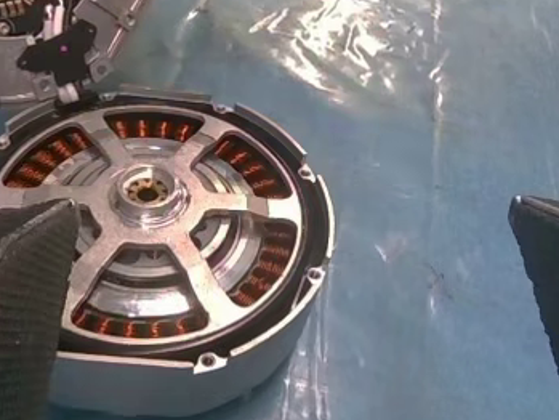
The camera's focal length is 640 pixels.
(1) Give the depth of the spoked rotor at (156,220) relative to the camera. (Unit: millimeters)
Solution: 150 millimeters
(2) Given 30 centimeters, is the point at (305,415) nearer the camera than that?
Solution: Yes
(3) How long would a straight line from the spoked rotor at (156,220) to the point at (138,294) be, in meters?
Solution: 0.019 meters
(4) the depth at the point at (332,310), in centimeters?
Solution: 18.4 centimeters
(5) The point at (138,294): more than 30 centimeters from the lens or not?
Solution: No
